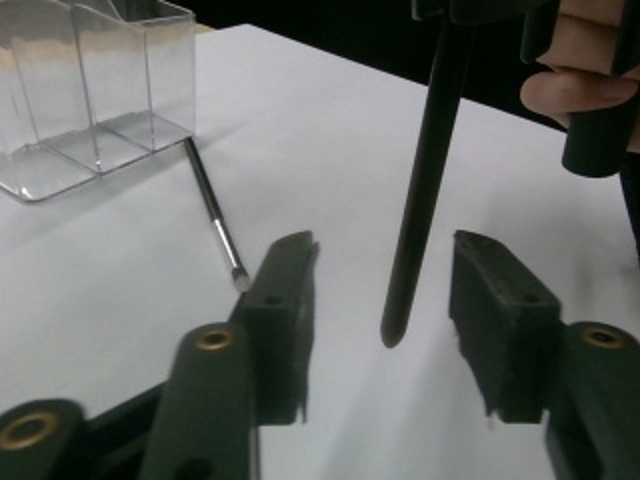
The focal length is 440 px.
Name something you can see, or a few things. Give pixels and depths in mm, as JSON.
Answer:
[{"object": "organizer", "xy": [69, 91], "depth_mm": 226}]

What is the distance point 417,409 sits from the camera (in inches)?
7.12

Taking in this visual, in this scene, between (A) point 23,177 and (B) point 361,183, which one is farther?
(B) point 361,183

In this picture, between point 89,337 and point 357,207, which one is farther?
point 357,207

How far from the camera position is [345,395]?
0.593 ft

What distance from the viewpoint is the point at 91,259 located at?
8.52 inches

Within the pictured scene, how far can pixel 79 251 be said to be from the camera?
220mm

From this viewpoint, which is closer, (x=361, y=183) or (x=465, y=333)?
(x=465, y=333)

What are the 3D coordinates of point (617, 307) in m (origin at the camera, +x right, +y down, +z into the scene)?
(0.182, 0.041, 0.255)

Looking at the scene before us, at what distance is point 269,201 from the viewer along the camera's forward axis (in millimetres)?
280

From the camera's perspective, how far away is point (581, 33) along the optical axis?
14.8 cm

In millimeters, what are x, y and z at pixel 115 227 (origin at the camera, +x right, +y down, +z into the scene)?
(-109, -7, 238)

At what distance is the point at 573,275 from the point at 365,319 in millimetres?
154

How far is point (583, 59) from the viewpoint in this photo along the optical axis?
5.93 inches

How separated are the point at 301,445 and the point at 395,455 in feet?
0.119

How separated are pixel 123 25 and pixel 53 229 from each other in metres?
0.113

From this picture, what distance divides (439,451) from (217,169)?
8.61 inches

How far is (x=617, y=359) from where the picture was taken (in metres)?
0.062
